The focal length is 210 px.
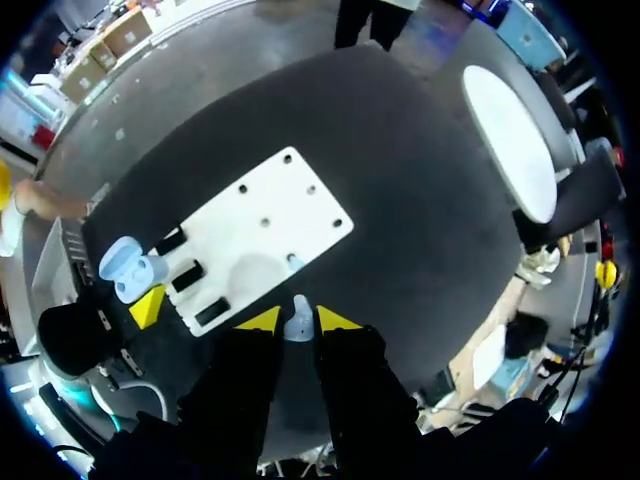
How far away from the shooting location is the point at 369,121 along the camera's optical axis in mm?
330

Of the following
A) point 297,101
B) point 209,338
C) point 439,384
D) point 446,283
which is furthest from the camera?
point 439,384

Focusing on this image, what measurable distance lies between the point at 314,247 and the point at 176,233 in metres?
0.199

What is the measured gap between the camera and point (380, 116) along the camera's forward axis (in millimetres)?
333

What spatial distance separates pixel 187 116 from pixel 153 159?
108 mm

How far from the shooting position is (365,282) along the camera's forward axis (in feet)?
0.975

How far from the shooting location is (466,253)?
0.310 metres

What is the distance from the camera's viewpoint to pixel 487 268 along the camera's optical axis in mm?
309

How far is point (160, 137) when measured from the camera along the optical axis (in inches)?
12.30

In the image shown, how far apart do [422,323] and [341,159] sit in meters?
0.302

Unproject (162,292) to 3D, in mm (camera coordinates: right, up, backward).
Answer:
(-124, -50, -145)

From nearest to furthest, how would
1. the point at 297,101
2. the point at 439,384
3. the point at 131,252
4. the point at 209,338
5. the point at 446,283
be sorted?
the point at 131,252
the point at 209,338
the point at 446,283
the point at 297,101
the point at 439,384

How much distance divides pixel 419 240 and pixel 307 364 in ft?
0.859

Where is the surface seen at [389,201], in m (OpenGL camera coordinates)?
(0.128, 0.050, -0.314)

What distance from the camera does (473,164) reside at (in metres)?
0.332

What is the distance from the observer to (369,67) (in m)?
0.349

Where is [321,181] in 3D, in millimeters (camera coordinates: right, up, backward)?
(21, 78, -310)

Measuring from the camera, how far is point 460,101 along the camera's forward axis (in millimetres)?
374

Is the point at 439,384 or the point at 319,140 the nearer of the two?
the point at 319,140

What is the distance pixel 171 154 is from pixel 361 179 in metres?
0.333

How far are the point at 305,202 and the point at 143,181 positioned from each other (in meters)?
0.304

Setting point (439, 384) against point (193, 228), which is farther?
point (439, 384)

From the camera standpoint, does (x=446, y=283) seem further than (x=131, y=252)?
Yes
